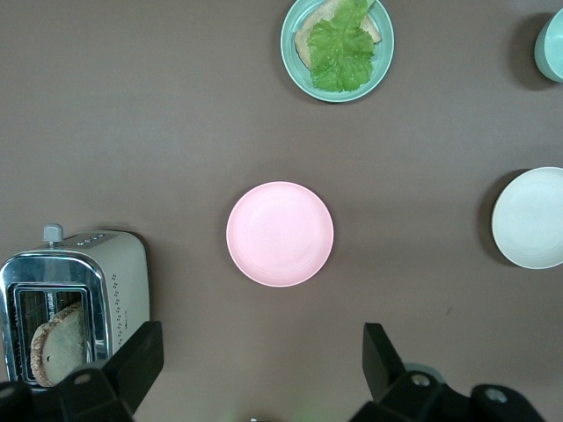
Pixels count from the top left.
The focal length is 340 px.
Compute the depth of the pink plate at x=280, y=234 in camera coordinates. (in millimeters) Roughly is fine. Leave out the unit.
655

The pink plate at x=280, y=234: how wide? (in millimeters) Roughly is fine. Leave out the unit.
201

If I'm looking through this camera, how far away is the beige plate at x=530, y=218? (in millimeters) Roughly is fine. Leave out the unit.
647

